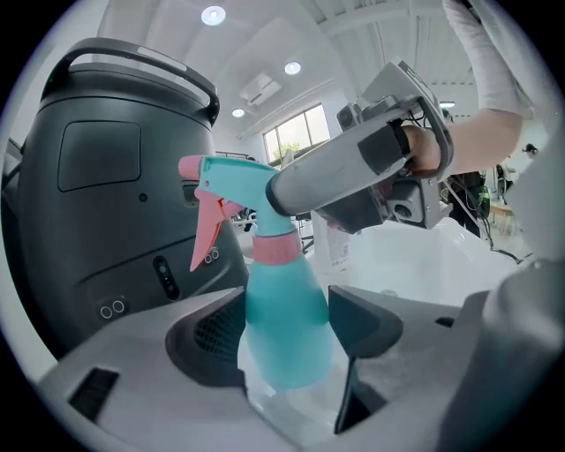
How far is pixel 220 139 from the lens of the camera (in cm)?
493.5

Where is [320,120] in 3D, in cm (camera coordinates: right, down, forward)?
(137.8, -399.1, 426.2)

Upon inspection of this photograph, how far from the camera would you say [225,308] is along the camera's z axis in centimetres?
6.2

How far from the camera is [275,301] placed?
0.238 feet

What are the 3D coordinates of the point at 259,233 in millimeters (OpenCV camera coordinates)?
(-15, 6, 82)

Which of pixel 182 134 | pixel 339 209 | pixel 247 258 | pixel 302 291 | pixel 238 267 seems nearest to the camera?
pixel 302 291

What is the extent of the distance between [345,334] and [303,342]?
0.094ft

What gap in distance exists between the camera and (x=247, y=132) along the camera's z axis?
5.699m

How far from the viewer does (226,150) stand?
5318mm

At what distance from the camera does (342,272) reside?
25.9 centimetres

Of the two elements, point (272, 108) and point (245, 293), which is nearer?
point (245, 293)

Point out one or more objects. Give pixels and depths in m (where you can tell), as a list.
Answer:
- white container (340, 252): 0.254 m
- pink collar (275, 250): 0.078 m
- pink trigger (207, 234)
- spray bottle (287, 319): 0.071 m

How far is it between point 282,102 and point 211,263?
6.156 metres

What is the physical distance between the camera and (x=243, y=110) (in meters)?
4.481

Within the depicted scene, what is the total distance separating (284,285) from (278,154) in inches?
264.88

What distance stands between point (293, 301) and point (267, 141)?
7372mm

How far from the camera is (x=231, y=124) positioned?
5299 mm

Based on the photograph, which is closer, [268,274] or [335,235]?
[268,274]
